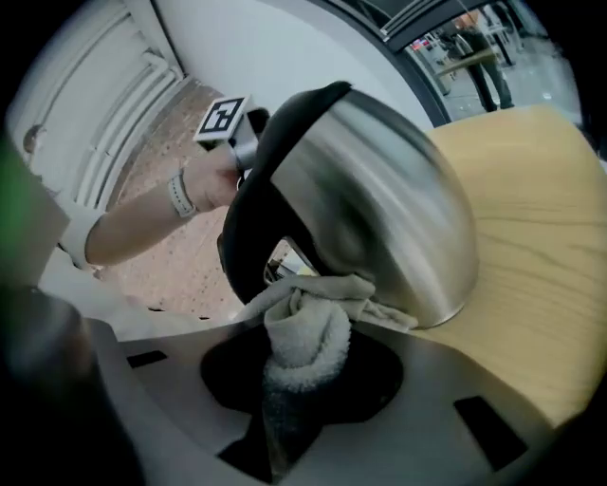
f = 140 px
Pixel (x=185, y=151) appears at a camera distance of 953 mm.
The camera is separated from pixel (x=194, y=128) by 915 mm.
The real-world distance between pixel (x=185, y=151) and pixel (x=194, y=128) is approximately 233 mm.
